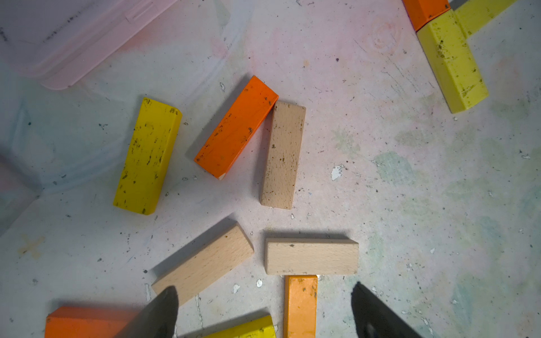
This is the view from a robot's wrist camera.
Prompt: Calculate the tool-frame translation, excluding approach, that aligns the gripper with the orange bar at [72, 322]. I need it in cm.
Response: left by 16.1 cm; down by 8.1 cm

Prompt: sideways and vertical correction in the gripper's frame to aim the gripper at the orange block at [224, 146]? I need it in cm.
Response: left by 3.5 cm; up by 3.8 cm

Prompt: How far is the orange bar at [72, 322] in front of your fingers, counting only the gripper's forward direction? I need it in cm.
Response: 2.9 cm

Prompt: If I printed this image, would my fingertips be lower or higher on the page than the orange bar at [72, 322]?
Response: higher

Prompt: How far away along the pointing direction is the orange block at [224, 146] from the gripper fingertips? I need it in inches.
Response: 3.9 in

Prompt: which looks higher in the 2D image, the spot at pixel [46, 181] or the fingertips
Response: the spot at pixel [46, 181]

